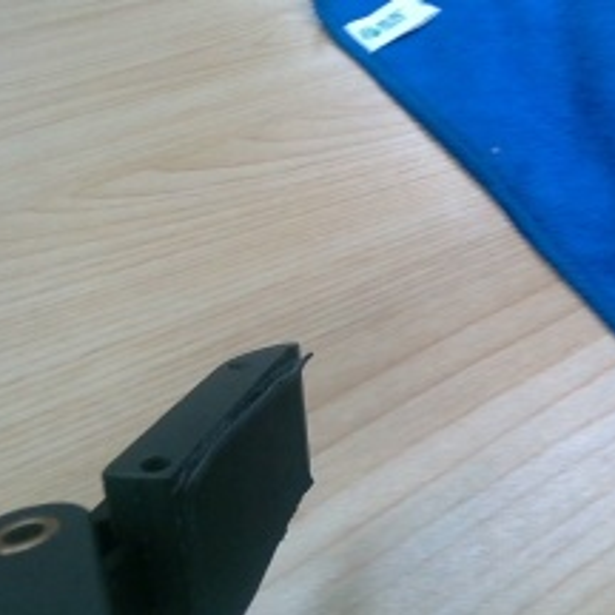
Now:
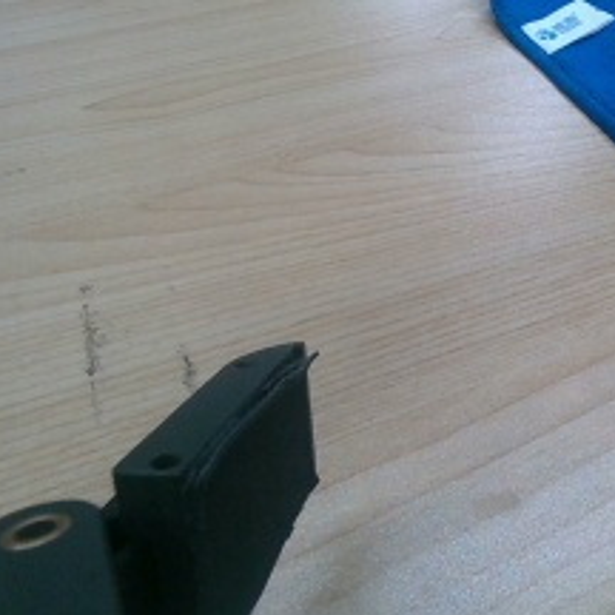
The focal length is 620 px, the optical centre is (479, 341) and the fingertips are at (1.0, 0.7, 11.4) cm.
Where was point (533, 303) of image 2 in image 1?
[361, 298]
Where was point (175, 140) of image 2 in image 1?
out of view
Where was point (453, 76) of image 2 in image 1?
[271, 82]
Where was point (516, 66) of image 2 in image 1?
[338, 67]
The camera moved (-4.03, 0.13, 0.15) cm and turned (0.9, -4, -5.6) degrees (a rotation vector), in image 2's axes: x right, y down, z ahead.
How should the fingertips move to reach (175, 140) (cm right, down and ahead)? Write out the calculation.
Match in image 1: out of view, so can't triangulate
Estimated depth ≈ 19.5 cm
Right of the camera ≈ -9.7 cm
Down from the camera ≈ -6.4 cm
Offset = (right, down, depth) - fingertips = (-9.7, -6.4, 19.5) - (1.0, 0.7, 11.4) = (-10.7, -7.1, 8.1) cm
Between the fingers? no
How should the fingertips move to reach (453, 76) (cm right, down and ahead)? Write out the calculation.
Match in image 1: (271, 82)
Lens distortion: small
Without the rotation = (271, 82) rotated by (-0.9, 4, 5.6) degrees = (344, 82)
Disparity in x = 344 - 453 = -109 px
Pixels from centre = 344 - 479 = -135 px
Depth = (focal length · move right - pixels from centre · move ahead) / disparity = (620 · (-4.03) - (-135) · 0.15) / (-109) = (-2498.6 - (-20.25)) / (-109) = -2478.35 / (-109) = 22.7 cm
Right of the camera = (x - centre x) · depth / focal length = (453 - 479) · 22.7 / 620 = -1.0 cm
Down from the camera = (y - centre y) · depth / focal length = (76 - 341) · 22.7 / 620 = -9.7 cm
Offset = (right, down, depth) - fingertips = (-1.0, -9.7, 22.7) - (1.0, 0.7, 11.4) = (-2.0, -10.4, 11.3) cm
Between the fingers? no
